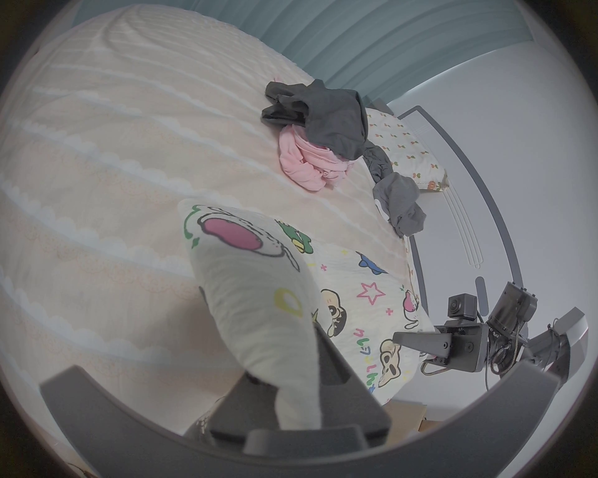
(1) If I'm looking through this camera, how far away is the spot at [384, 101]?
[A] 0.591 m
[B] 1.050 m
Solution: [B]
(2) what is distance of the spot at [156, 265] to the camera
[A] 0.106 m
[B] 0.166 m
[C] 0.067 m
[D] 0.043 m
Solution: [A]
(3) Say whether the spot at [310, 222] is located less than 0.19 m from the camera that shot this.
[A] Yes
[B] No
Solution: [B]
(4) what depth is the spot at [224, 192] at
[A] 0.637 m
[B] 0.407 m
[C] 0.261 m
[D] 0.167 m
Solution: [D]
